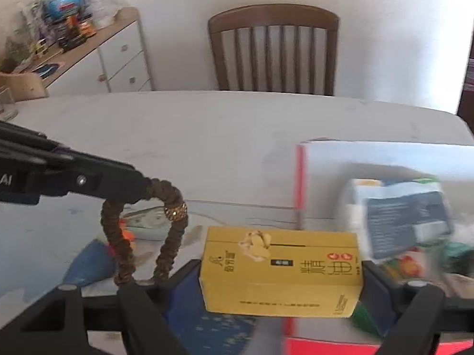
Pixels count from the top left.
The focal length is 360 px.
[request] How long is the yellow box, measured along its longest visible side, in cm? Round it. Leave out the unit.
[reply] 6
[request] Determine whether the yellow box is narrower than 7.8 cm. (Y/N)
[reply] Y.
